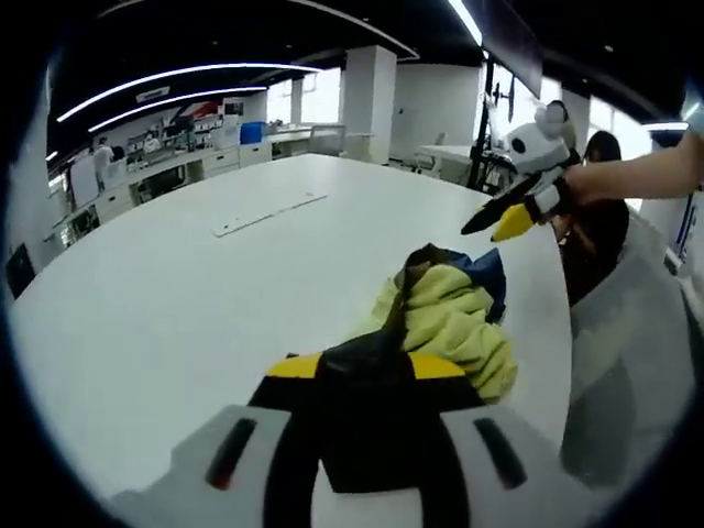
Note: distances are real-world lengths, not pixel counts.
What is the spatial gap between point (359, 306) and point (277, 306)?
0.10 metres

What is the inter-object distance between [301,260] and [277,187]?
1.312ft

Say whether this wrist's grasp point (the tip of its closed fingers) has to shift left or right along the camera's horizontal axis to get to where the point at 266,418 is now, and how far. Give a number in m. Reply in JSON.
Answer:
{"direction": "left", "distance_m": 0.029}

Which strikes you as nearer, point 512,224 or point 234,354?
point 234,354

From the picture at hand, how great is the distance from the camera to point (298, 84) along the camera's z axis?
4.95 m

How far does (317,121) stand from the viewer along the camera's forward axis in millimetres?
5163

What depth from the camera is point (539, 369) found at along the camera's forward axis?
0.571 ft

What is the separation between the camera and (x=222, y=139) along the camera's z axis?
1.84 m

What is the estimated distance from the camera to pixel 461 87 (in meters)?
3.51

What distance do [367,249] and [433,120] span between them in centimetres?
503.0

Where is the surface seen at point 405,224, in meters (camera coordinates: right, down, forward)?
(0.085, -0.064, 0.447)

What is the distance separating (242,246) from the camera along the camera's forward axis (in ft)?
1.16

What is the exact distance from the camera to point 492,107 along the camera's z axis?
67.9 cm

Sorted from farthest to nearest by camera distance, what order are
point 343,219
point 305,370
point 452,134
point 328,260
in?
point 452,134
point 343,219
point 328,260
point 305,370

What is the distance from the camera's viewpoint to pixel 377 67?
10.681 feet

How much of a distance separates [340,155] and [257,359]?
9.064ft

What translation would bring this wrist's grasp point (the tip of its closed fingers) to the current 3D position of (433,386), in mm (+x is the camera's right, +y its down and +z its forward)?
(32, 3, -43)

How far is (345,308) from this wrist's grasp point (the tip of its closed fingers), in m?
0.13

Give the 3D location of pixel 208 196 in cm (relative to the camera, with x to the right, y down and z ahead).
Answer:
(-47.9, -19.1, 58.7)

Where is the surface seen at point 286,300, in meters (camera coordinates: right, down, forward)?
(-0.089, 0.051, 0.259)

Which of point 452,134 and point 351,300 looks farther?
point 452,134

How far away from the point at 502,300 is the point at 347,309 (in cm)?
18.3

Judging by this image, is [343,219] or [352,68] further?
[352,68]

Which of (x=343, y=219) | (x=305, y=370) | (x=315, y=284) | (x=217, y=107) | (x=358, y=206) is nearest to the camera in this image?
(x=305, y=370)

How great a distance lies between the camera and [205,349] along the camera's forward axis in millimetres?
186

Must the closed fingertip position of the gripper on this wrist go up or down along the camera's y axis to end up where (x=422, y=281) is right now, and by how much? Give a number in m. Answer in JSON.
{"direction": "up", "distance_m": 0.027}

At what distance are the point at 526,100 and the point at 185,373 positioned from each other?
16.762 feet
